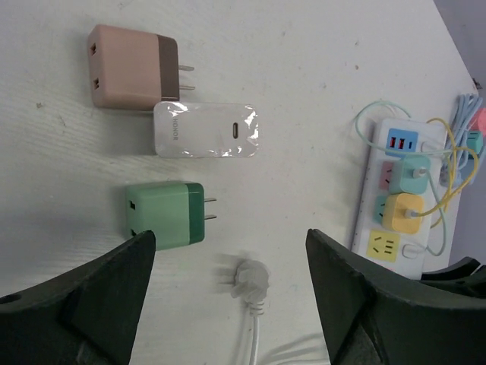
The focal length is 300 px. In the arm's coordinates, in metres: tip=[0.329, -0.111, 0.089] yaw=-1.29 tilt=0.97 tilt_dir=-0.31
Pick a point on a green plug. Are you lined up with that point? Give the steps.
Green plug: at (168, 208)
Spot straight below the gripper: (182, 217)
Error right in the picture: about -0.009 m
Error up in the picture: about 0.007 m
Picture right, in the arm's axes = (cos(yaw), sin(yaw)) = (cos(-1.29), sin(-1.29)) = (0.277, -0.961)
Picture up, in the arm's axes = (-sin(yaw), cos(yaw)) = (0.961, 0.277)
Move = error right * picture right + error up * picture up = -0.009 * (0.277, -0.961) + 0.007 * (0.961, 0.277) = (0.004, 0.011) m
New position = tip + move = (0.329, -0.111) + (0.004, 0.011) = (0.333, -0.100) m
Length of the move = sqrt(0.004^2 + 0.011^2) = 0.012 m
Lined up (within 0.02 m)? 0.012 < 0.02, so yes
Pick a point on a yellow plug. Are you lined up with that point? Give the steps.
Yellow plug: at (396, 220)
Spot straight below the gripper: (182, 217)
Error right in the picture: about 0.239 m
Error up in the picture: about -0.027 m
Picture right, in the arm's axes = (cos(yaw), sin(yaw)) = (cos(-1.29), sin(-1.29)) = (0.277, -0.961)
Picture up, in the arm's axes = (-sin(yaw), cos(yaw)) = (0.961, 0.277)
Move = error right * picture right + error up * picture up = 0.239 * (0.277, -0.961) + (-0.027) * (0.961, 0.277) = (0.040, -0.237) m
New position = tip + move = (0.329, -0.111) + (0.040, -0.237) = (0.369, -0.348) m
Length of the move = sqrt(0.040^2 + (-0.237)^2) = 0.240 m
Lined up (within 0.02 m)? 0.240 >= 0.02, so no
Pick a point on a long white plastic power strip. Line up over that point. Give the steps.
Long white plastic power strip: at (393, 250)
Spot straight below the gripper: (182, 217)
Error right in the picture: about 0.259 m
Error up in the picture: about -0.068 m
Picture right, in the arm's axes = (cos(yaw), sin(yaw)) = (cos(-1.29), sin(-1.29)) = (0.277, -0.961)
Picture up, in the arm's axes = (-sin(yaw), cos(yaw)) = (0.961, 0.277)
Move = error right * picture right + error up * picture up = 0.259 * (0.277, -0.961) + (-0.068) * (0.961, 0.277) = (0.006, -0.268) m
New position = tip + move = (0.329, -0.111) + (0.006, -0.268) = (0.335, -0.379) m
Length of the move = sqrt(0.006^2 + (-0.268)^2) = 0.268 m
Lined up to begin with (within 0.02 m)? 0.268 >= 0.02, so no
